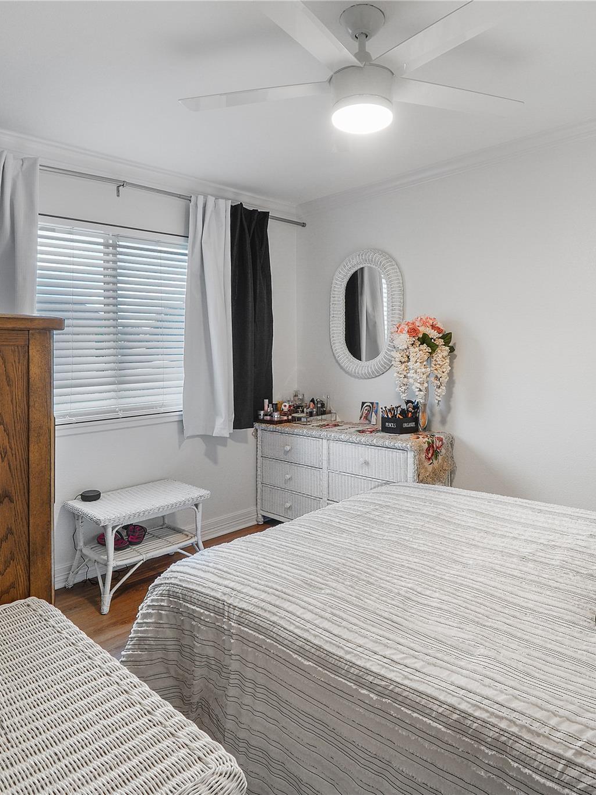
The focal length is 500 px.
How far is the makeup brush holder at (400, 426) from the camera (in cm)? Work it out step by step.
Opposite edges: (380, 425), (419, 425)
Real span ≈ 24.9 cm
Apparent span = 419 - 380 = 39 px
Depth = focal length · real span / apparent span = 500 · 24.9 / 39 = 319.2 cm
